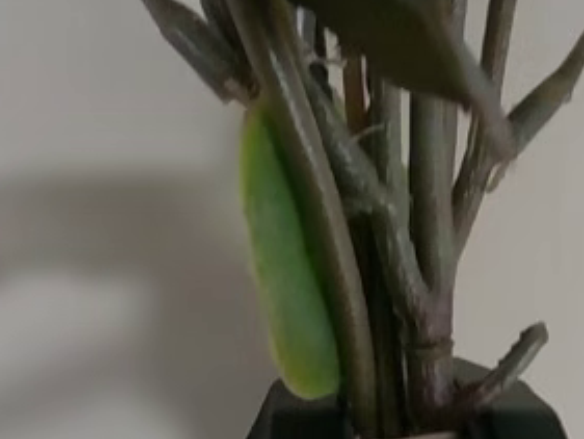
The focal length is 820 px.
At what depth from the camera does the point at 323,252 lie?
7.7 cm

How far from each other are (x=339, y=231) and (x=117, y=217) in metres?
0.043

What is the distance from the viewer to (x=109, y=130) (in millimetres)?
108

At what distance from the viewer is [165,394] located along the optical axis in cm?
11.0

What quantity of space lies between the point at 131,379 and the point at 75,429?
0.010 m

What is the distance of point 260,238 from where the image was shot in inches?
3.09

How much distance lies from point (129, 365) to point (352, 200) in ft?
0.157

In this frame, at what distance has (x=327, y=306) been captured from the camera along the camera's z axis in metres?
0.079

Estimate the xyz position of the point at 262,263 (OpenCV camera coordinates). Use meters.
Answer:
(-0.003, 0.004, 0.079)

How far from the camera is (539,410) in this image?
78 millimetres

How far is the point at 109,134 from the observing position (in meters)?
0.108

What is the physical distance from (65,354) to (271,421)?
44 millimetres

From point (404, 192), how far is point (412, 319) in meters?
0.012

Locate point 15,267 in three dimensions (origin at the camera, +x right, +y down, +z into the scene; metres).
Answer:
(-0.037, 0.007, 0.111)

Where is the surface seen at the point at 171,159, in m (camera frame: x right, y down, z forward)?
(-0.015, -0.007, 0.108)

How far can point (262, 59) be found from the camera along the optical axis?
7.4cm

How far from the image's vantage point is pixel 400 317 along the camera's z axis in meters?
0.080
